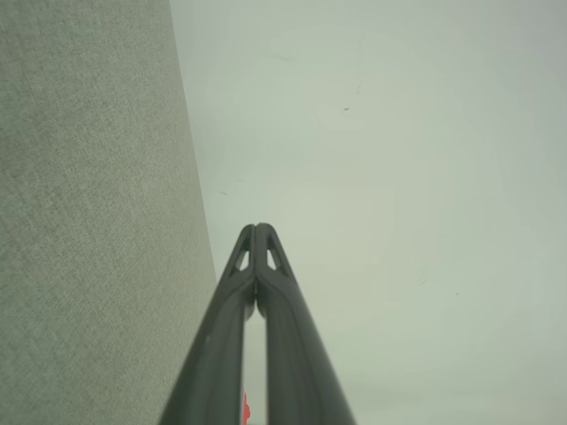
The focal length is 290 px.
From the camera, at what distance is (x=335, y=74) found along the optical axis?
484 millimetres

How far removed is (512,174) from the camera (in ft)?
1.757

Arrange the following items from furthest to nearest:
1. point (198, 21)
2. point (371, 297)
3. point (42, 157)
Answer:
point (371, 297) > point (198, 21) > point (42, 157)

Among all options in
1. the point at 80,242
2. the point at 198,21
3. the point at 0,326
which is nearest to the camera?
the point at 0,326

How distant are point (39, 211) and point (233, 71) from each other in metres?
0.412

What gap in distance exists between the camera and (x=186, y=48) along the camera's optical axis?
1.490ft

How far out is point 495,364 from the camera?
0.713 m

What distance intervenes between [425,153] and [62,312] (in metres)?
0.555

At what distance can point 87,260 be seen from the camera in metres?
0.178

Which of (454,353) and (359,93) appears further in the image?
(454,353)

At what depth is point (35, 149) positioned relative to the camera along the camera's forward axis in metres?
0.139

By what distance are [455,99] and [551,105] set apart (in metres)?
0.152

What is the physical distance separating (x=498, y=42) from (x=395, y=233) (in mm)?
342

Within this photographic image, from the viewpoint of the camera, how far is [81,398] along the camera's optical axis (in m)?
0.169

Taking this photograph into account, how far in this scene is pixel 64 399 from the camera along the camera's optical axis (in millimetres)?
154

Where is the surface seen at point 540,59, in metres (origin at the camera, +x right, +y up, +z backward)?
(0.390, 0.233, -0.458)

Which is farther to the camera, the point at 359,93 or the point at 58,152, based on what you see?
the point at 359,93

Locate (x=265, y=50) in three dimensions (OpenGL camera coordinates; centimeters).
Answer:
(-2.9, 26.3, -46.6)

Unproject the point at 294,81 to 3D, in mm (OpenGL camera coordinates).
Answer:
(18, 220, -487)

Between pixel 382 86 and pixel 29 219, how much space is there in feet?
1.662

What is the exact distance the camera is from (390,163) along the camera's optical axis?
0.530 metres

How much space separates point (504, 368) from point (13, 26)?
102.3 cm

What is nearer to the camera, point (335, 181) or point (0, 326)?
point (0, 326)
